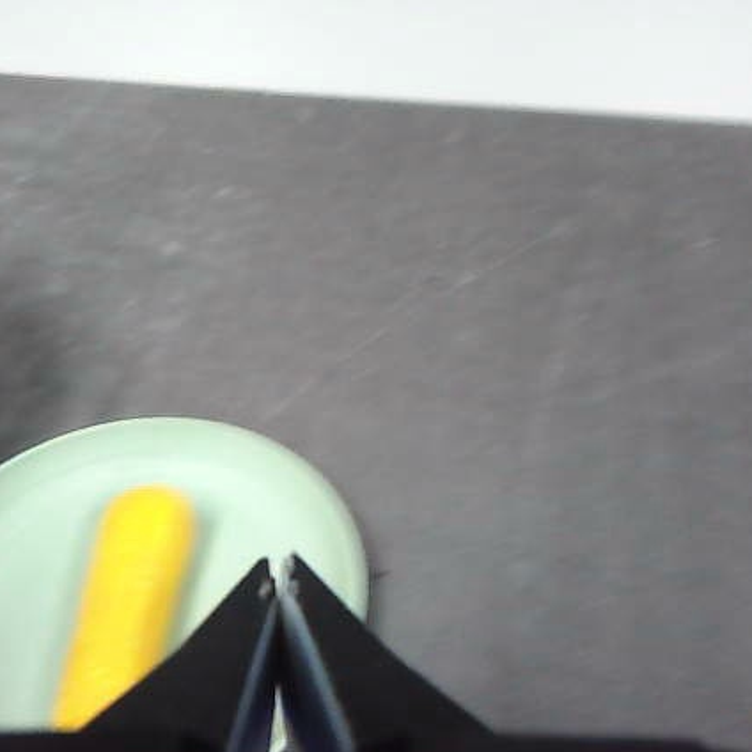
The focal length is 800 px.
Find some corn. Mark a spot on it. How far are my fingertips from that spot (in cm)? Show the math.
Where the fingertips would meet: at (279, 577), depth: about 13.4 cm
Corn: at (128, 595), depth: about 32.2 cm
Forward = object depth - fingertip depth = 32.2 - 13.4 = 18.8 cm
Right of the fingertips: about -6.1 cm
Down from the fingertips: about 4.3 cm
Distance = sqrt(forward^2 + right^2 + down^2) = sqrt(18.8^2 + (-6.1)^2 + 4.3^2) = 20.2 cm
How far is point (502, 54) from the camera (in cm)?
71.3
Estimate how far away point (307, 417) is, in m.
0.452
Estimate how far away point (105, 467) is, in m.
0.408
